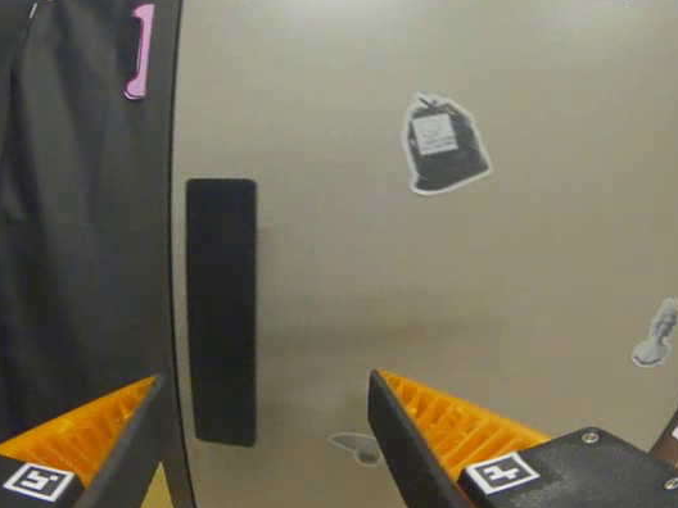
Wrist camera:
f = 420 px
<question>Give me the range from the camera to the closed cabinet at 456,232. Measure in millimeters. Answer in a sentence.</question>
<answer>The closed cabinet at 456,232 appears at a camera distance of 190mm.</answer>
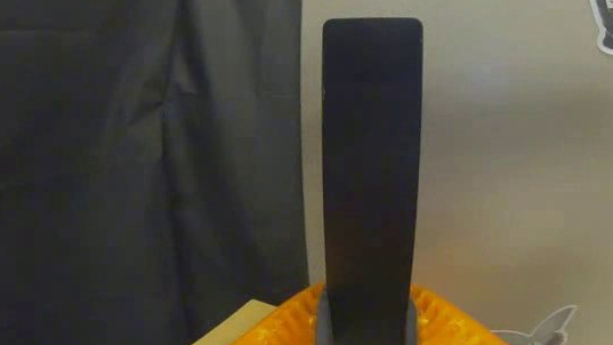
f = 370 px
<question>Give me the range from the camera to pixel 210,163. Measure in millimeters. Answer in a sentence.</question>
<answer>Pixel 210,163 appears at a camera distance of 1121mm.</answer>
